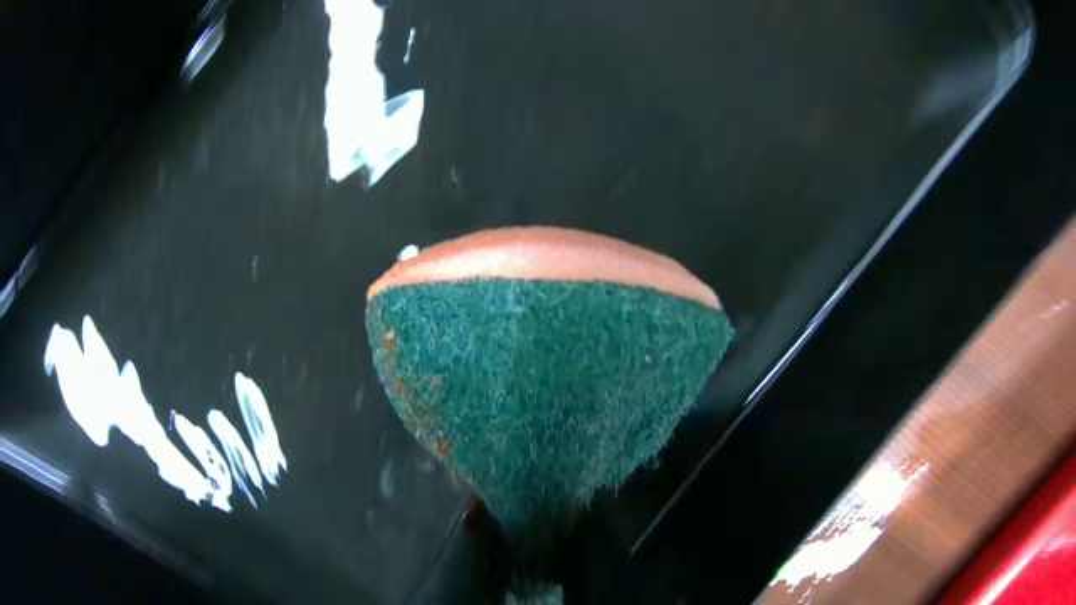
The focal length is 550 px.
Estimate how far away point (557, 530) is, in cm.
7.0
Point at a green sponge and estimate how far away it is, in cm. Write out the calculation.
Location: (543, 372)
Endpoints: (431, 449), (618, 283)
Size in the image = sqrt((618 - 431)^2 + (449 - 283)^2) = 250 px
Physical size: about 3.3 cm
Depth = focal length * physical size / size in the image = 550 * 3.3 / 250 = 7.3 cm
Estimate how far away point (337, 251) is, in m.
0.139
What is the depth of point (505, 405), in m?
0.069
